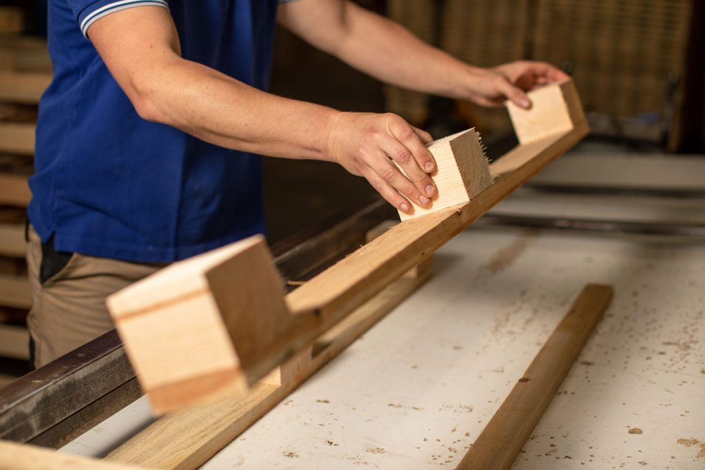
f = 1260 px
* **deeper of the khaki trouser and the long wooden board seen at (418, 233):** The khaki trouser
